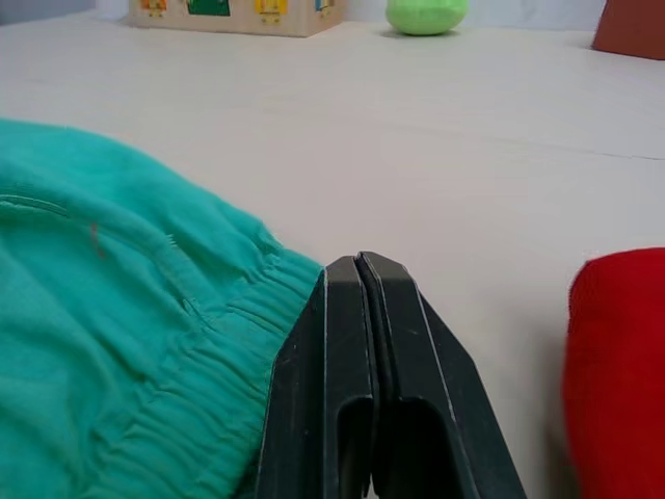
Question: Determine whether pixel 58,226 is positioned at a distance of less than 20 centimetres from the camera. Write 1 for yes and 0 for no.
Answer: 1

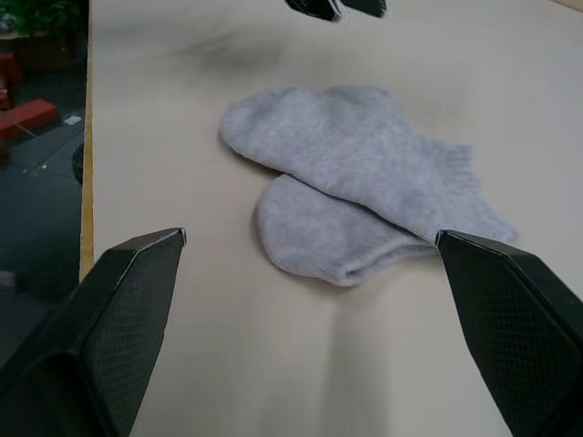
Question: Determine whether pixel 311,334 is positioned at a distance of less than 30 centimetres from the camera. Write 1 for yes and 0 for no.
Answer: 1

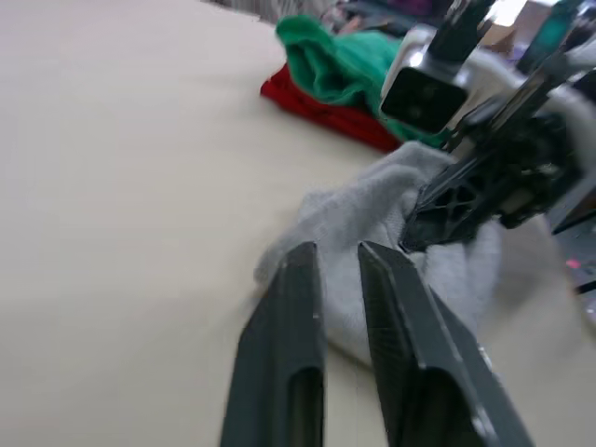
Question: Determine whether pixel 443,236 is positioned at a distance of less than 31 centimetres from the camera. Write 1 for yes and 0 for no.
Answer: 1

